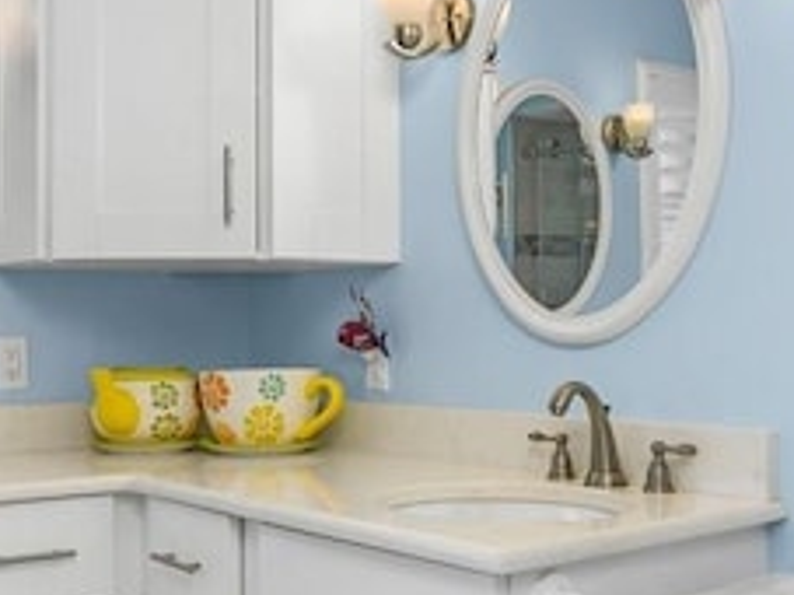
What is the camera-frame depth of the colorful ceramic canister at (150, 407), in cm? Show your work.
Edge pixels: (87, 407), (200, 408)
Real span parallel to the image plane ≈ 25.1 cm
Apparent span = √((200 − 87)² + (408 − 407)²) = 113 px
Focal length ≈ 1150 px
Depth = focal length × real span / apparent span = 1150 × 25.1 / 113 = 255.4 cm
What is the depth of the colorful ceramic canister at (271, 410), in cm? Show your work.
Edge pixels: (198, 410), (345, 406)
Real span parallel to the image plane ≈ 32.2 cm
Apparent span = √((345 − 198)² + (410 − 406)²) = 147 px
Depth = focal length × real span / apparent span = 1150 × 32.2 / 147 = 251.9 cm
